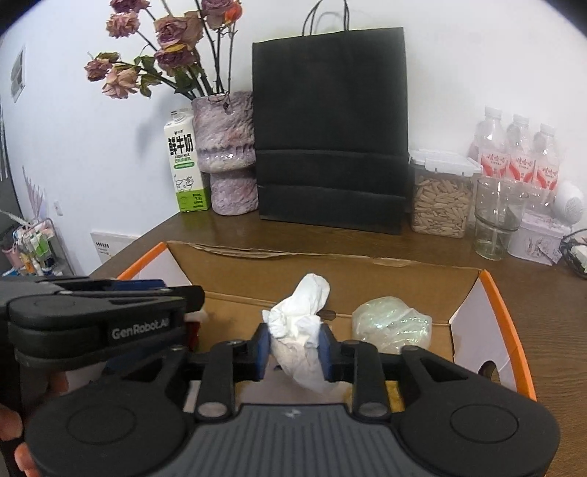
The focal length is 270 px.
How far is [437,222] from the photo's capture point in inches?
15.54

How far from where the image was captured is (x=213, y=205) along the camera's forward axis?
0.542 meters

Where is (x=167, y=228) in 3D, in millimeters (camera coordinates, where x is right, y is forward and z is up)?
(-262, 516, 76)

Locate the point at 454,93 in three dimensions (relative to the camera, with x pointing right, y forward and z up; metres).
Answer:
(0.282, 0.350, 0.303)

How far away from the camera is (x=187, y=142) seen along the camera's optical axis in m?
0.497

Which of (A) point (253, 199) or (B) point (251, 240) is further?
(A) point (253, 199)

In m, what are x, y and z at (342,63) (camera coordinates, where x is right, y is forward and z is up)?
(0.071, 0.316, 0.297)

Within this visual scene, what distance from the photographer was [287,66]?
349 mm

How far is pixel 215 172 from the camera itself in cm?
47.1

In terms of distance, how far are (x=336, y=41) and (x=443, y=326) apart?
1.333 feet

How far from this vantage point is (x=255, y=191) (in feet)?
1.735

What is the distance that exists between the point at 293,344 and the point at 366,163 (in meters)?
0.335

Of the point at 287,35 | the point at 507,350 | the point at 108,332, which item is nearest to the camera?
the point at 108,332

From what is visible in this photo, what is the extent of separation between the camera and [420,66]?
34.8cm

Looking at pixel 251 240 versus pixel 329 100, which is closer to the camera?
pixel 329 100

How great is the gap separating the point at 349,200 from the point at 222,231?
0.747 ft

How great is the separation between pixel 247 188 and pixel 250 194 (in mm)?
13

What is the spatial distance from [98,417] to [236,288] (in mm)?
251

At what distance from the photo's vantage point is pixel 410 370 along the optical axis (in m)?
0.073

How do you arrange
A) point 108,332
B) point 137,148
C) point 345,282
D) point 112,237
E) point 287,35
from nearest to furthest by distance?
1. point 108,332
2. point 345,282
3. point 287,35
4. point 137,148
5. point 112,237

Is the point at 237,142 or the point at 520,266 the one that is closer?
the point at 520,266

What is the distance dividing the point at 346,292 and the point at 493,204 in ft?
0.977

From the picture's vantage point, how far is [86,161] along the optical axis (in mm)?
792
